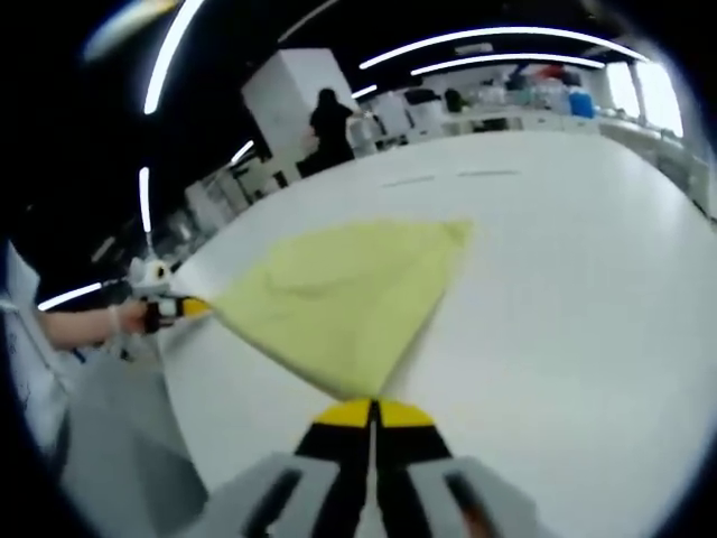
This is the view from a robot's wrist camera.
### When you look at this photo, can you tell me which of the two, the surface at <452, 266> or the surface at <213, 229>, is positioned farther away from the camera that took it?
The surface at <213, 229>.

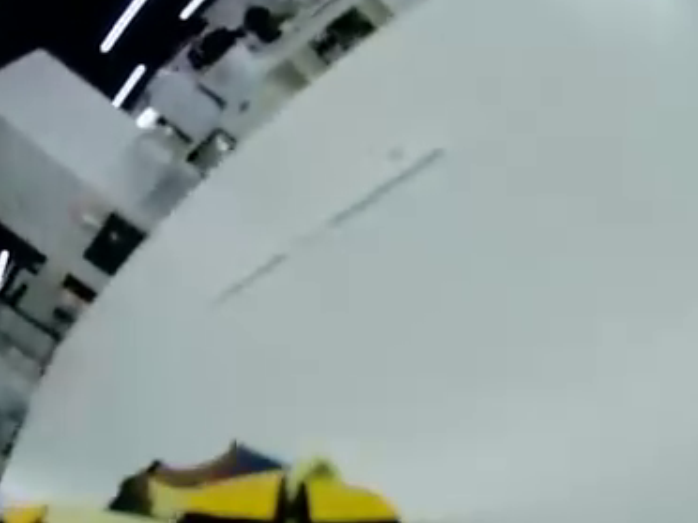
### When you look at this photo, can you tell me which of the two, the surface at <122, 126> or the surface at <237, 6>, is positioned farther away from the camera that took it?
The surface at <237, 6>.

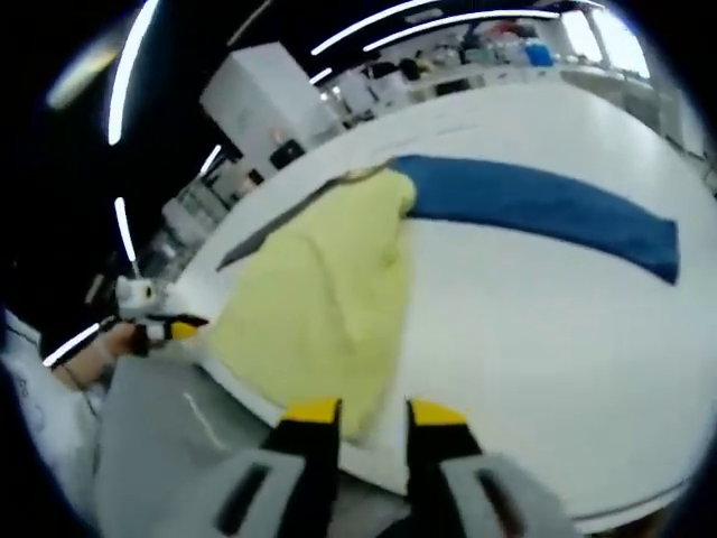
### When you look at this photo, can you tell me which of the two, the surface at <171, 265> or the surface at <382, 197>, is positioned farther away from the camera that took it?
The surface at <171, 265>.

